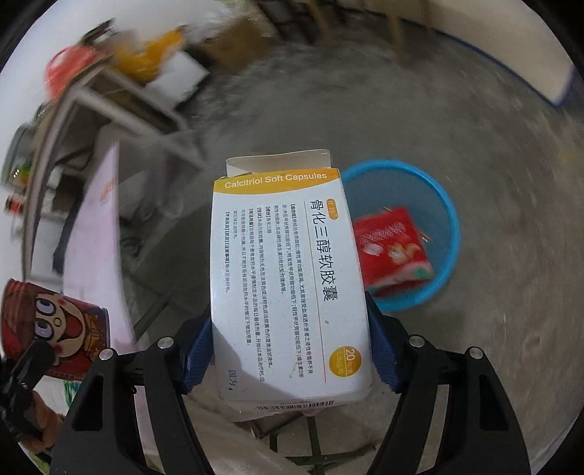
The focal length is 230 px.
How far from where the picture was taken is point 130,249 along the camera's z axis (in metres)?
1.077

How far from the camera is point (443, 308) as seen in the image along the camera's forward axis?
1.389ft

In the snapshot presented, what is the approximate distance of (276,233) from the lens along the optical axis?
10.3 centimetres

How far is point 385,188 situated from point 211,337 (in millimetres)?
397

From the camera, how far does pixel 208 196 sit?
2.849 ft

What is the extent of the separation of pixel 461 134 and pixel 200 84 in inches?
61.00

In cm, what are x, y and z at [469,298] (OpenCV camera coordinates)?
(42.9, 13.5, 39.5)

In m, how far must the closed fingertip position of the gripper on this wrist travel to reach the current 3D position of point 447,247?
0.285

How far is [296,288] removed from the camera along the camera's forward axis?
0.307 feet

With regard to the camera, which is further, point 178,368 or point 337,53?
point 337,53

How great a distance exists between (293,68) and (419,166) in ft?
2.515

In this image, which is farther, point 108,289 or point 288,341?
point 108,289

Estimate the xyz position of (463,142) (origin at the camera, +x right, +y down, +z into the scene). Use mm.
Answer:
(504, -287, 460)

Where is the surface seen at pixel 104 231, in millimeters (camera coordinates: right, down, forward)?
(-275, -15, 250)

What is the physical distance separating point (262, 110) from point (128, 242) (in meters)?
1.005

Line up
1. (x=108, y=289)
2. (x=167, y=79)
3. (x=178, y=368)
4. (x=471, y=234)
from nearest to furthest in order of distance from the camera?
(x=178, y=368) → (x=108, y=289) → (x=471, y=234) → (x=167, y=79)

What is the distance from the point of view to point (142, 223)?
3.762 ft

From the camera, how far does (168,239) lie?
0.963 meters

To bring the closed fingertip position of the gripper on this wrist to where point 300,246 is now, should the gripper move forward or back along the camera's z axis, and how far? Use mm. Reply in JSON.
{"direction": "back", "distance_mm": 29}

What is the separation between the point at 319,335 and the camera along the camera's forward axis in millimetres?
85

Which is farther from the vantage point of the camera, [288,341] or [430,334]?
[430,334]

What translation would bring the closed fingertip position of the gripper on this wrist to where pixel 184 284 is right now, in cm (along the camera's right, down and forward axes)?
(-44.0, 14.1, 72.2)

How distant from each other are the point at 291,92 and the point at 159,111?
3.246 ft

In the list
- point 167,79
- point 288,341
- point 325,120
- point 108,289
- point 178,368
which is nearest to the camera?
point 178,368

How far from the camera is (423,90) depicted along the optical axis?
1.770 ft

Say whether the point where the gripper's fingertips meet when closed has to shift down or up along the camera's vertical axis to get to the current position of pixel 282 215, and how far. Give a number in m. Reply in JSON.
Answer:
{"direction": "up", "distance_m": 0.049}

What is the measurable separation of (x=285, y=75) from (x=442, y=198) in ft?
3.085
